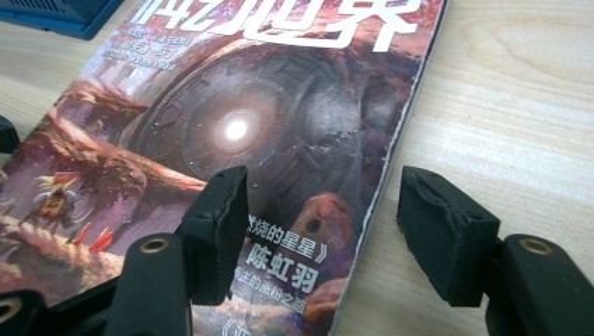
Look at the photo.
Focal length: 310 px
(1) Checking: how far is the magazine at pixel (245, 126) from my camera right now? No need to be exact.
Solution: 5 inches
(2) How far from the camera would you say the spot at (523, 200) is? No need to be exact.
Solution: 4 inches
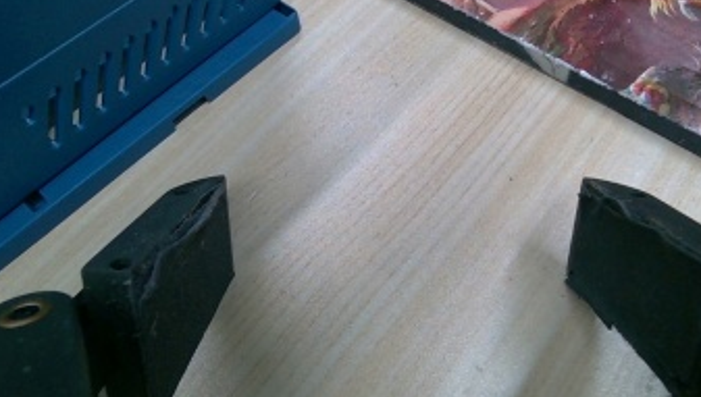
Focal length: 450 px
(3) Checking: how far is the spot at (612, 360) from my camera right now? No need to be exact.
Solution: 4 inches
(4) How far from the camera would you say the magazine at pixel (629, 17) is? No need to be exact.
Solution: 5 inches
